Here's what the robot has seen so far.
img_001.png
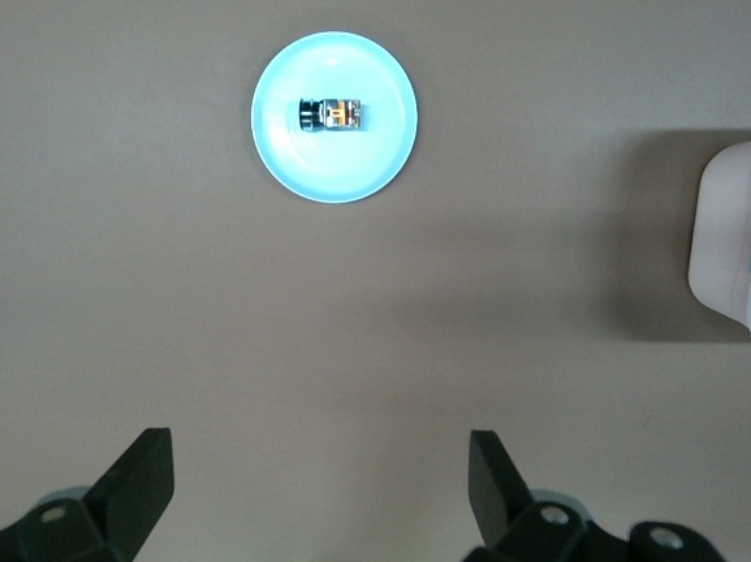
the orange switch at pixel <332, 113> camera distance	54.4cm
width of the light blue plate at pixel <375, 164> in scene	18.7cm
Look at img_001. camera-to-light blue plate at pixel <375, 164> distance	58.2cm
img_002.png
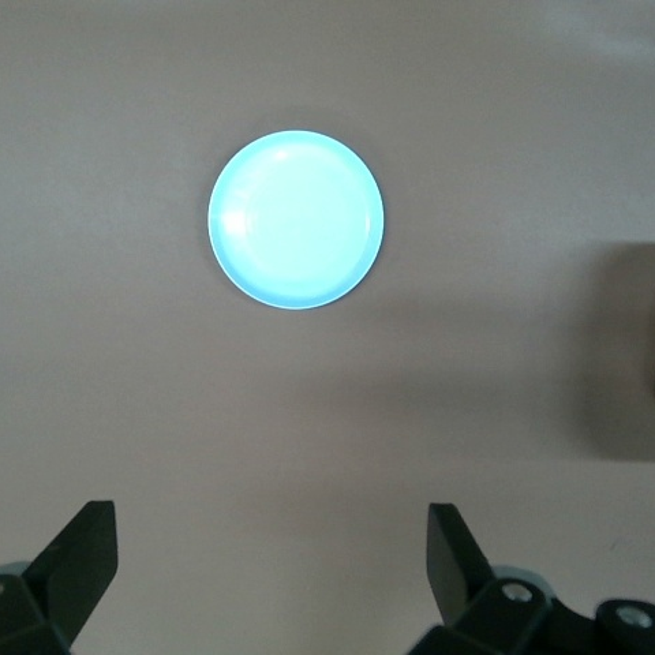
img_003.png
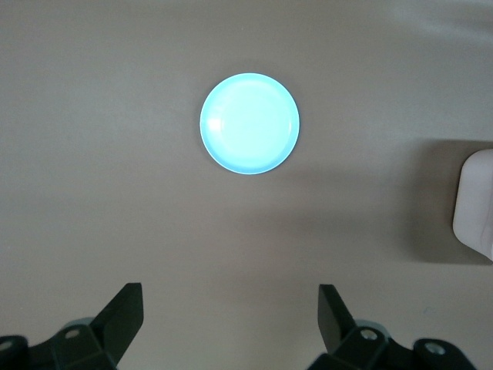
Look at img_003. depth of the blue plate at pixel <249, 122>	56.7cm
